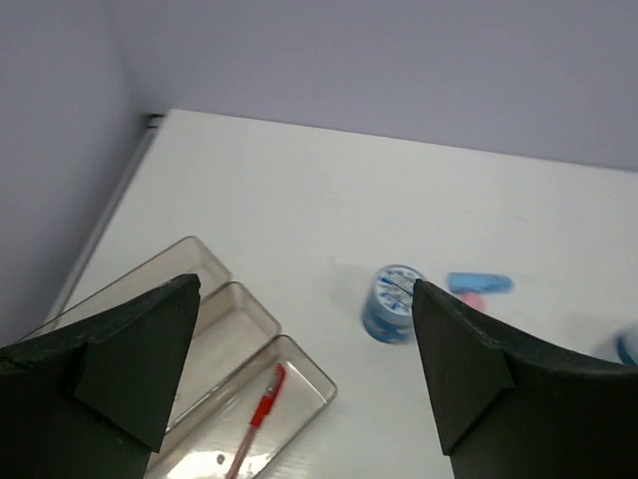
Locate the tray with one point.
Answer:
(200, 270)

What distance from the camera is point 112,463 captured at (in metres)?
0.090

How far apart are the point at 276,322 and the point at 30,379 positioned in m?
0.339

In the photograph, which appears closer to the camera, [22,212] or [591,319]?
[22,212]

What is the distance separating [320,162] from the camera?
0.610 meters

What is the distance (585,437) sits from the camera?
0.184ft

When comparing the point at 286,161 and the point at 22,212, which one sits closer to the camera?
the point at 22,212

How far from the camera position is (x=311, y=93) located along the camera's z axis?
1.987 feet

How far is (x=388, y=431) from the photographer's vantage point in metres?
0.393

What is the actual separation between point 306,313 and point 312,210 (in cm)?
15.9

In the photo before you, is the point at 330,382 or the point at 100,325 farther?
the point at 330,382

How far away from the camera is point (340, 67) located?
56.6 centimetres

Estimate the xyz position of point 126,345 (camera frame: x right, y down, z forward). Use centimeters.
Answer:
(-4.7, 2.5, 9.5)

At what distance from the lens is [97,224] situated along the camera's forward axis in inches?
20.56

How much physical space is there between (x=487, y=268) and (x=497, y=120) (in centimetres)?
25.3

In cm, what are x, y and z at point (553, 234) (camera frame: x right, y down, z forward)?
(34.3, -1.3, 56.7)

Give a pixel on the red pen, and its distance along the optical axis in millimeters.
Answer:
(261,407), 390 millimeters

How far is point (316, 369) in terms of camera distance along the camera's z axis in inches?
15.30

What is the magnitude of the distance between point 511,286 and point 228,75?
1.658 ft
